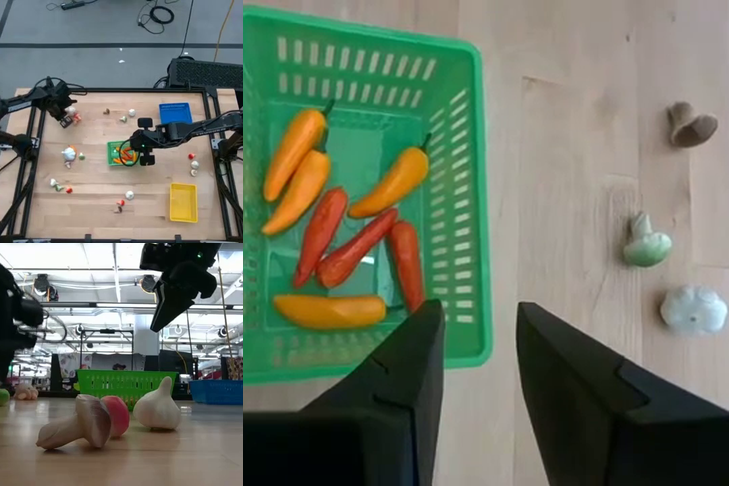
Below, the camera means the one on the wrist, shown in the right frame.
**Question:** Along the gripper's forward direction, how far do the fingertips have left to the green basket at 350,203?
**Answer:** Roughly 134 millimeters

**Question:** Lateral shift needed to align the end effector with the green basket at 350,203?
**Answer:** Left: 60 millimeters

